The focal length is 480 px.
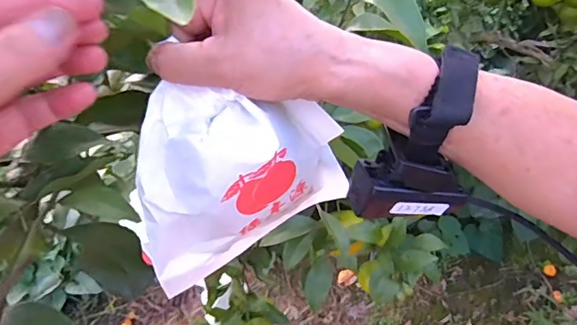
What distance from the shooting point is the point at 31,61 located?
196mm

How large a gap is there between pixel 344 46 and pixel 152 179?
132 mm

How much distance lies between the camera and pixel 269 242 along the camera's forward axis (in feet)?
1.970

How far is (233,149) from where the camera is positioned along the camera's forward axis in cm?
26.0

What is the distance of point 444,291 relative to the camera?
159.9 centimetres

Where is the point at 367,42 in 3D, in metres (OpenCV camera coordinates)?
(0.044, -0.066, 0.258)

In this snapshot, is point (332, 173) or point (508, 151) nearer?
point (508, 151)

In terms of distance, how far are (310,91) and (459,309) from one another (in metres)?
1.515

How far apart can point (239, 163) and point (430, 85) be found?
0.371 feet

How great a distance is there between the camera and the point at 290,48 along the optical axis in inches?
9.66

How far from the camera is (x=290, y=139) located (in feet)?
0.964

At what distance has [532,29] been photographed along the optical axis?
1.328 meters

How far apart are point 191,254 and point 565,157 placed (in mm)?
239

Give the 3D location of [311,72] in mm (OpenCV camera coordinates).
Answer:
(13, -47, 251)

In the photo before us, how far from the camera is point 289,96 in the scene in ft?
0.848

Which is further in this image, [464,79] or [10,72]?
[464,79]

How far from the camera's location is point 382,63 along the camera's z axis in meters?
0.255

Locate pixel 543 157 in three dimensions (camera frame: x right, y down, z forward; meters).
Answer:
(0.149, -0.003, 0.259)

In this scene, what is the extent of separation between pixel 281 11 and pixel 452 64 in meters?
0.098

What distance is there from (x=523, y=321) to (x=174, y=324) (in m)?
1.229

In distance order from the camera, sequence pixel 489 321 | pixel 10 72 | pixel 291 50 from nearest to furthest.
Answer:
pixel 10 72 < pixel 291 50 < pixel 489 321

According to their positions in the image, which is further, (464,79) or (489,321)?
(489,321)

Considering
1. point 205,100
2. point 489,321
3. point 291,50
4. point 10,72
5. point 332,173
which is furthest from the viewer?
point 489,321
